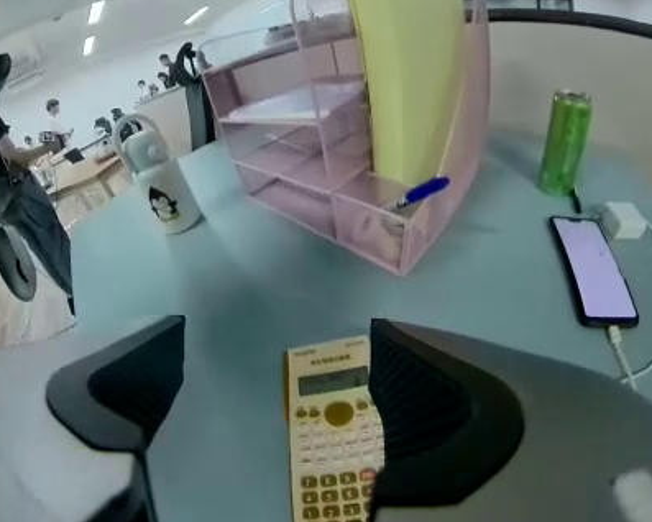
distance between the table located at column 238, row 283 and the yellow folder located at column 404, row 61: 30.4 centimeters
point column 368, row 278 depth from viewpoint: 28.3 centimeters
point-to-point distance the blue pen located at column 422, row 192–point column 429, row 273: 9.2 centimeters
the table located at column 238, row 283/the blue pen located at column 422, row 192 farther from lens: the table
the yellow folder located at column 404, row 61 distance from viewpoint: 18.2 centimeters
